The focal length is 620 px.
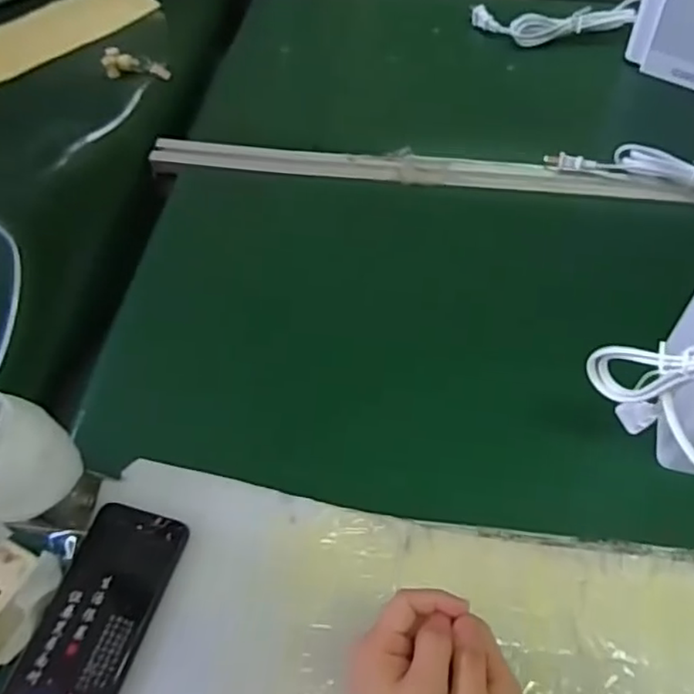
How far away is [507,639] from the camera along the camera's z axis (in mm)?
442

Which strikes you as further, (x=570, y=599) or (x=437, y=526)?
(x=437, y=526)

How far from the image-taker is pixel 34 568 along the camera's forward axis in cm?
49.5

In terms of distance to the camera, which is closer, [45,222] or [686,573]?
[686,573]

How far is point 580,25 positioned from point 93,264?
2.363ft

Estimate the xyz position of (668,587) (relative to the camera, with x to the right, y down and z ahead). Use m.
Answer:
(0.250, 0.186, 0.446)

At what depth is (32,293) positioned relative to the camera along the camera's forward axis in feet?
2.23

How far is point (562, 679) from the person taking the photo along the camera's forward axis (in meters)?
0.42

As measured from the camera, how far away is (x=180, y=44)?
3.205 ft

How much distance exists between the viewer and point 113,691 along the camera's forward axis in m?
0.45

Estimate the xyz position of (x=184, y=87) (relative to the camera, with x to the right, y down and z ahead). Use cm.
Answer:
(-22.4, -37.0, 93.6)

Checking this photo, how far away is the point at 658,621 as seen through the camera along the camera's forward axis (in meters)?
0.43

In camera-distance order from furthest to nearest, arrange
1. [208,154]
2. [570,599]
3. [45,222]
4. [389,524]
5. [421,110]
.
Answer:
[421,110] > [208,154] > [45,222] > [389,524] > [570,599]

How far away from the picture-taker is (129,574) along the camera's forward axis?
1.614ft

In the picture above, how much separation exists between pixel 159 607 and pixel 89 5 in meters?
0.89

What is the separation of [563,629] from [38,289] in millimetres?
601

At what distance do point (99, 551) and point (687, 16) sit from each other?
0.88 metres

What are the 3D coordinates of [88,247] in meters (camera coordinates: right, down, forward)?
(-0.280, -0.108, 0.729)

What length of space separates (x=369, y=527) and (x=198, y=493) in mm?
145

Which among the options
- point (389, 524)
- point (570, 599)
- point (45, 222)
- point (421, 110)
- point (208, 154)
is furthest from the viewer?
point (421, 110)

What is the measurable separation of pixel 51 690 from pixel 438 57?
85.7 cm

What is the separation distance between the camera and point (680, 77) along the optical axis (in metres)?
0.81
